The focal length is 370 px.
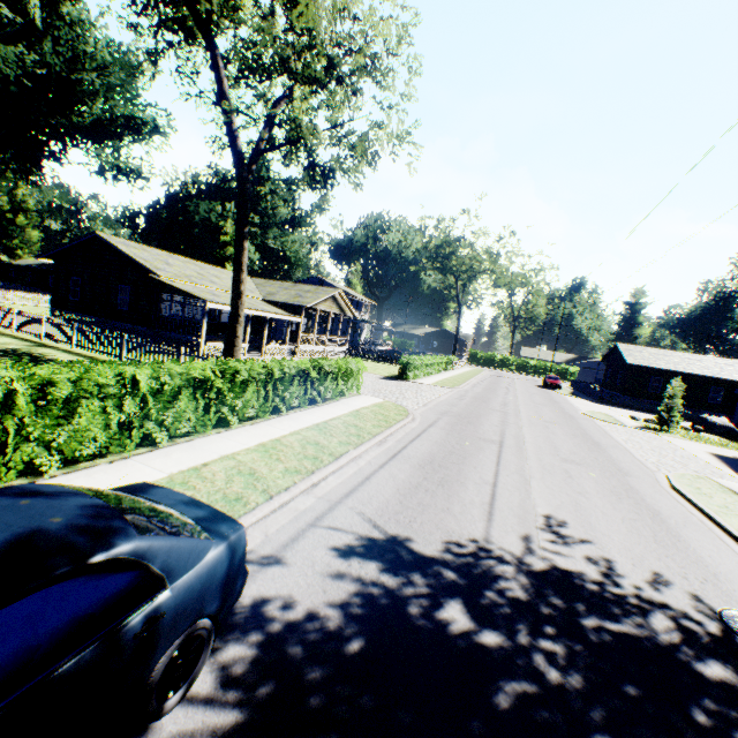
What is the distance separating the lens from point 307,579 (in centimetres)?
481

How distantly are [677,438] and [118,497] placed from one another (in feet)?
93.1

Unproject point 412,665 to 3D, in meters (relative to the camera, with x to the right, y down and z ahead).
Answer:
(0.44, 3.05, 3.79)

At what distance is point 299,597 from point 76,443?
15.9 feet

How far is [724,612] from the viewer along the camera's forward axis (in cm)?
561

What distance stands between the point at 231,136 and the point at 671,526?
18543 mm

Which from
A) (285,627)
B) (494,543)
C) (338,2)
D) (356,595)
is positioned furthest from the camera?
(338,2)

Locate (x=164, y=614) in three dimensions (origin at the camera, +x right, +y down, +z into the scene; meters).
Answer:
(-1.51, 1.81, 2.72)

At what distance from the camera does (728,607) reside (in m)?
5.78

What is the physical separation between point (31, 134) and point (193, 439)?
158 ft

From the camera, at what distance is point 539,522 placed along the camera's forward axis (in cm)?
760

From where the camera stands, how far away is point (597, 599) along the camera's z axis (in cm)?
541

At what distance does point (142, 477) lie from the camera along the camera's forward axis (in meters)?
6.51

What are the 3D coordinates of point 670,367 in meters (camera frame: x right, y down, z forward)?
(30.21, -0.17, 36.97)

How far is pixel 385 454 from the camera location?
10289 millimetres

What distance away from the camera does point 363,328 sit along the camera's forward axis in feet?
210

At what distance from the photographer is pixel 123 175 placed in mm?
44656

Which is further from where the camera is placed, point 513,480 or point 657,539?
point 513,480

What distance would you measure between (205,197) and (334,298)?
46.0 m

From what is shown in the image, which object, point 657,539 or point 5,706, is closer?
point 5,706

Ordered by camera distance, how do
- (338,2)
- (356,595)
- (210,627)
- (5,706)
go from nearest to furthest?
1. (5,706)
2. (210,627)
3. (356,595)
4. (338,2)

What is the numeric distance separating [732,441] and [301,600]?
3356 cm

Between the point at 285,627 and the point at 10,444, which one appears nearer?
the point at 285,627
